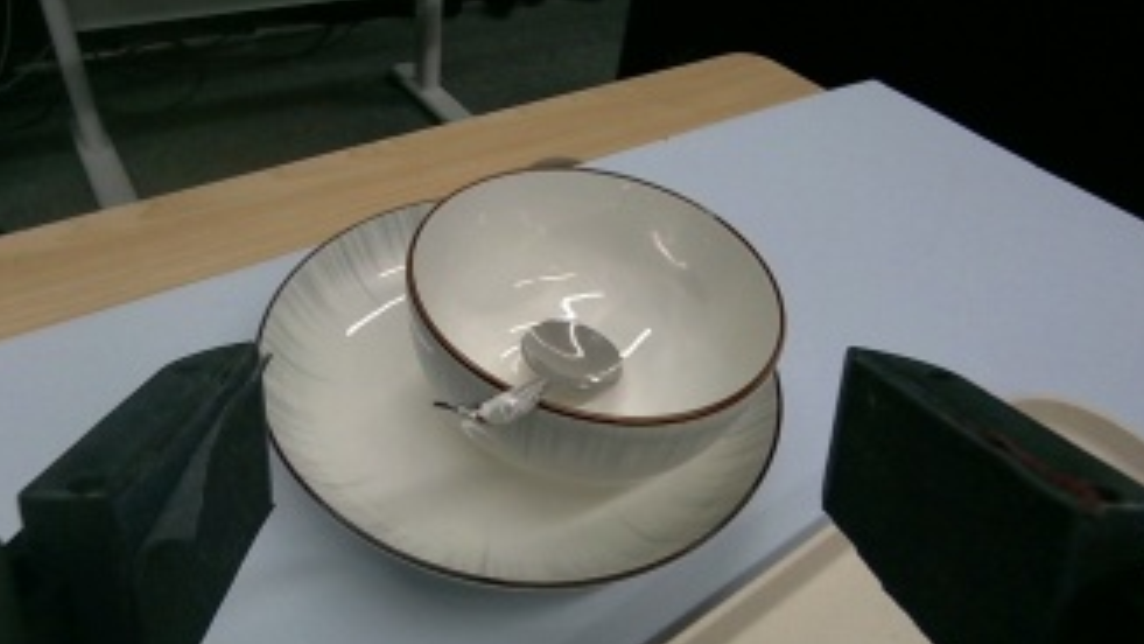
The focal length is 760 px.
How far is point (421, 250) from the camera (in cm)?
23.5
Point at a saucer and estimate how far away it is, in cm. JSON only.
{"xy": [495, 523], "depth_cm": 23.8}
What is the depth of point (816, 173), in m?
0.424
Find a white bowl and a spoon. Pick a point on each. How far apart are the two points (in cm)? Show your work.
White bowl: at (551, 243), depth ≈ 26.7 cm
Spoon: at (572, 355), depth ≈ 25.8 cm
Offset across the image ≈ 4.0 cm
Depth offset = 26.7 − 25.8 = 0.9 cm
Total distance = √(offset across the image² + depth offset²) = √(4.0² + 0.9²) = 4.1 cm
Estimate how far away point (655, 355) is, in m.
0.262
